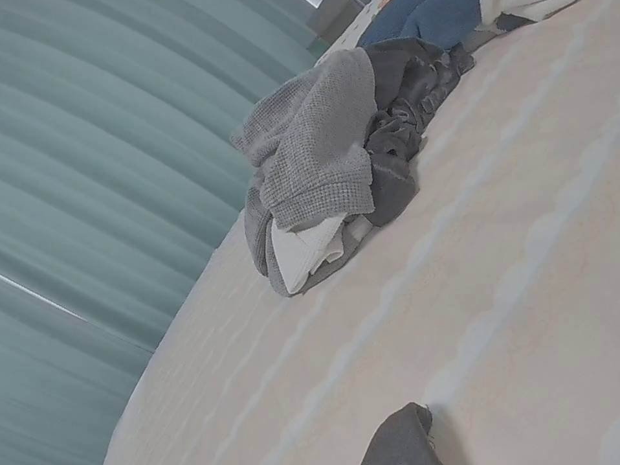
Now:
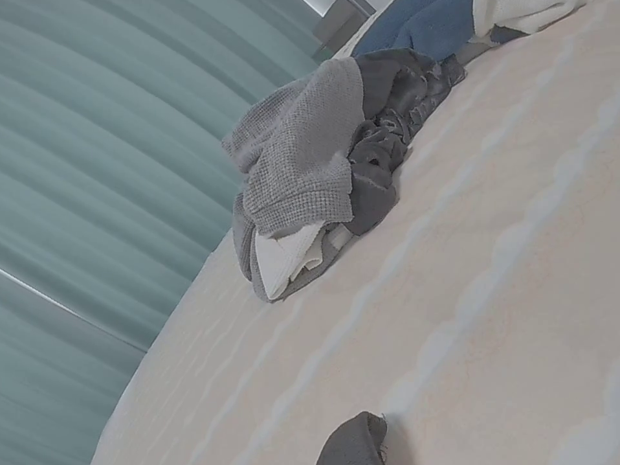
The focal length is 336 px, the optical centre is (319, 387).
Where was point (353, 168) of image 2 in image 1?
[372, 159]
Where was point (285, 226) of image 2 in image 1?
[305, 219]
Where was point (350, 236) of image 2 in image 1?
[370, 228]
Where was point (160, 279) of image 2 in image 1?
[163, 279]
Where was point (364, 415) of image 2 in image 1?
[411, 406]
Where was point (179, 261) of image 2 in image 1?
[181, 260]
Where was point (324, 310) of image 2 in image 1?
[350, 302]
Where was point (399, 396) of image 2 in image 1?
[442, 386]
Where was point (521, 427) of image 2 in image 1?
[569, 413]
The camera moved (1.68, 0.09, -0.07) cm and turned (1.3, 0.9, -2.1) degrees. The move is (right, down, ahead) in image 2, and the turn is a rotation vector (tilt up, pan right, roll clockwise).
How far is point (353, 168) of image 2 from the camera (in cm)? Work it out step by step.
In image 1: (372, 159)
Lens distortion: too large to triangulate
Estimated depth: about 22.7 cm
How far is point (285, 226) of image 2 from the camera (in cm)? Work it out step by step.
In image 1: (305, 219)
Lens distortion: too large to triangulate
Estimated depth: about 24.0 cm
